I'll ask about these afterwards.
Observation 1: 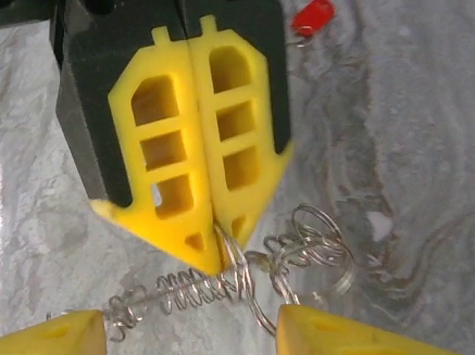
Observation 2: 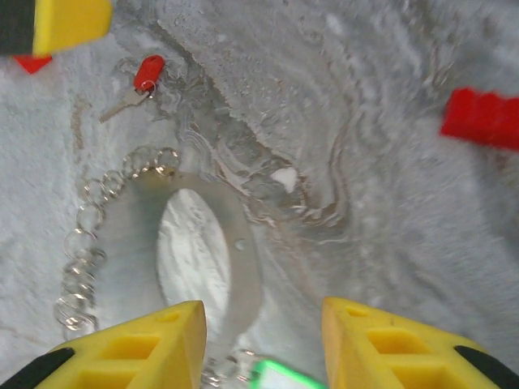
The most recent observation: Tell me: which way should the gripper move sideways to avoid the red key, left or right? Right.
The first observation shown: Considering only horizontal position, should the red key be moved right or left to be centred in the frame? Left.
